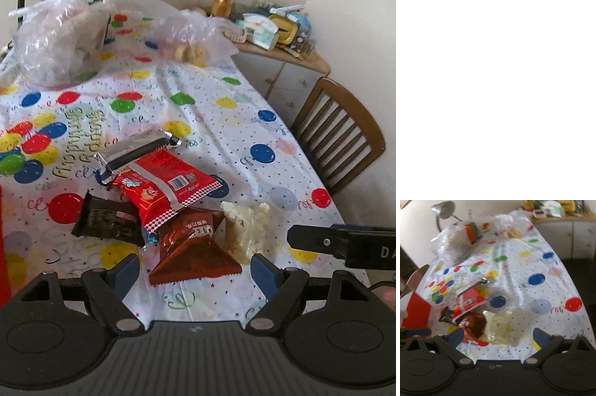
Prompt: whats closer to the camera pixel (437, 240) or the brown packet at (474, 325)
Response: the brown packet at (474, 325)

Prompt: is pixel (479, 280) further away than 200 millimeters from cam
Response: yes

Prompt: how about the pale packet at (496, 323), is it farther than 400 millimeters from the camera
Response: no

